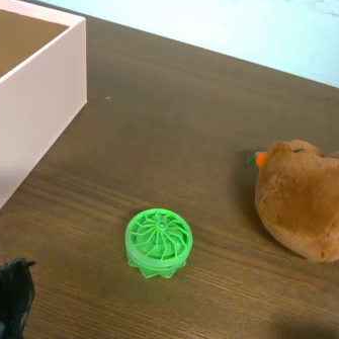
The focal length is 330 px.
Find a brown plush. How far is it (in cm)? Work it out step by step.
Location: (321, 203)
Opposite edges: (309, 260), (327, 156)
Size in pixels = sqrt((327 - 309)**2 + (260 - 156)**2) = 106 px
Real size ~ 8.7 cm
Distance from the camera = focal length * real size / size in pixels = 330 * 8.7 / 106 = 27.1 cm
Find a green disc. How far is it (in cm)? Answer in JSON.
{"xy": [159, 240], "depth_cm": 24.7}
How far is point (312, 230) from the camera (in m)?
0.255
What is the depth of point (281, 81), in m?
0.569
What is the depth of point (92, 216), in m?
0.282
